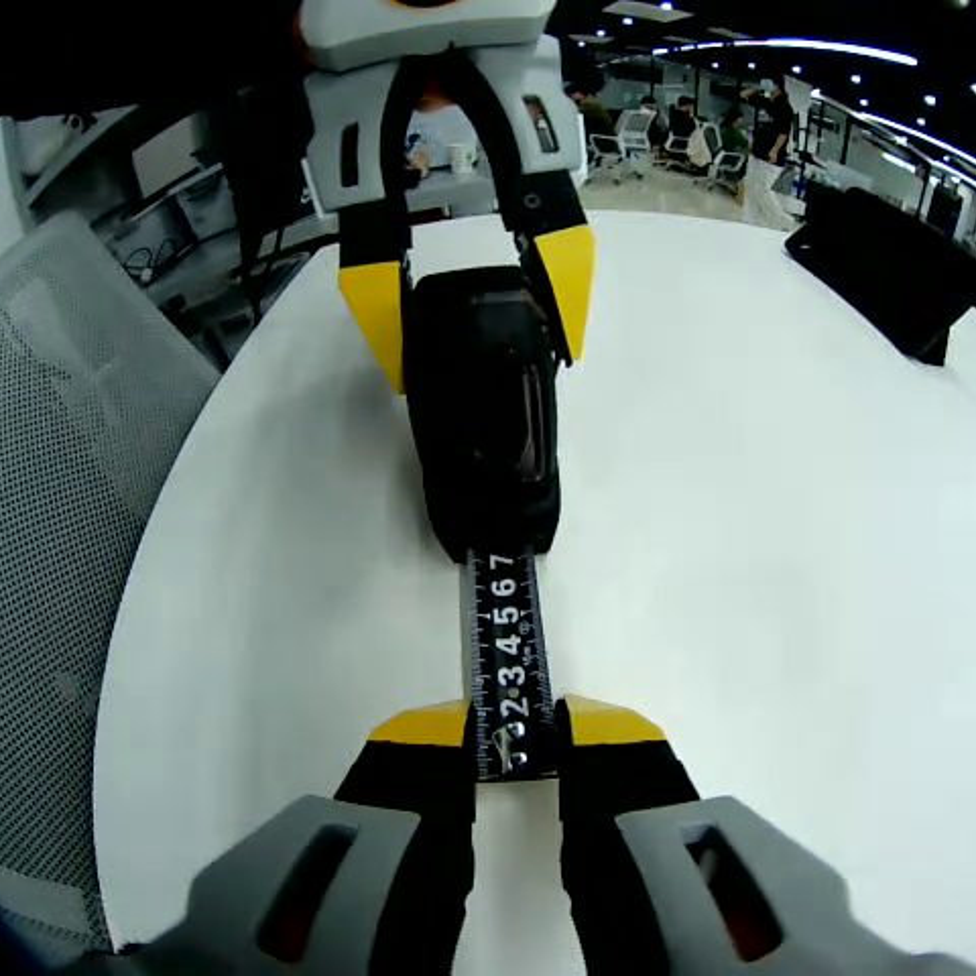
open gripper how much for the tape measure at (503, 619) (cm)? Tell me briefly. The tape measure at (503, 619) is roughly 2.2 cm across.
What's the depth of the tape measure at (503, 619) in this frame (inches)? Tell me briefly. The tape measure at (503, 619) sits 5.2 in from the camera.
